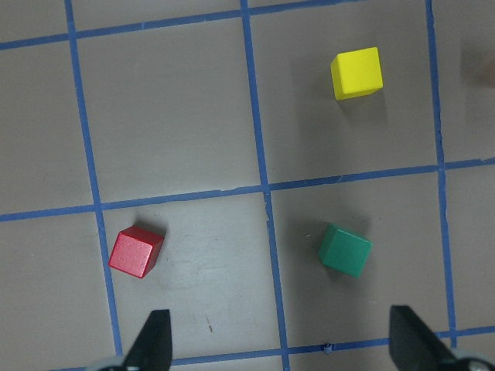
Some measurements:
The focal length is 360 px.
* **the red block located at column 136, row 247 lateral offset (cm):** left by 15.8
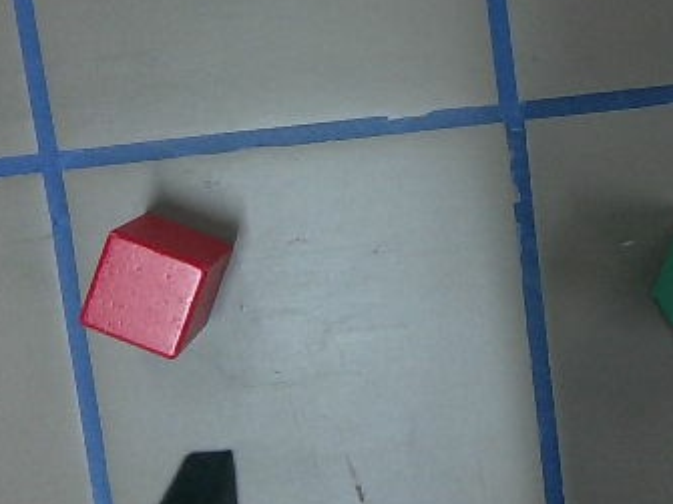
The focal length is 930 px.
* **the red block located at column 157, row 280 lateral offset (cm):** left by 14.6
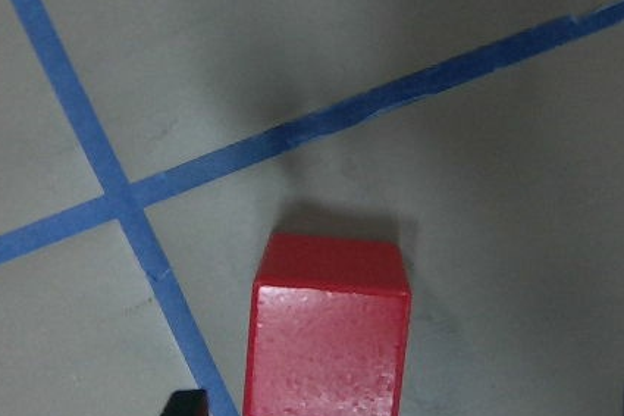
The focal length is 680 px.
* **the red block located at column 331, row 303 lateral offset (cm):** left by 2.1
